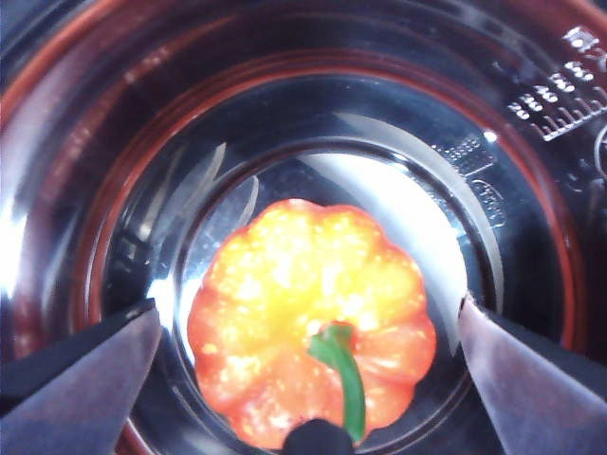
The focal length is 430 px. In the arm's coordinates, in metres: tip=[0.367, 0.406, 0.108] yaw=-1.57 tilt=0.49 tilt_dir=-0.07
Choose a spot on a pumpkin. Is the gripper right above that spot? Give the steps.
Pumpkin: pixel (313, 364)
Going straight down, the gripper lands at: (310, 308)
Offset right in the image ≈ 0.000 m
Offset up in the image ≈ -0.014 m
Image right, in the arm's axes = (cos(yaw), sin(yaw)) = (cos(-1.57), sin(-1.57)) = (0.001, -1.000)
Image up, in the arm's axes = (-sin(yaw), cos(yaw)) = (1.000, 0.001)
Move = offset right × image right + offset up × image up = 0.000 × (0.001, -1.000) + (-0.014) × (1.000, 0.001) = (-0.014, 0.000) m
Target = tip + move = (0.367, 0.406) + (-0.014, 0.000) = (0.353, 0.406) m
Distance to move = √((-0.014)² + 0.000²) = 0.014 m
Lined up (within 0.02 m)? 0.014 < 0.02, so yes
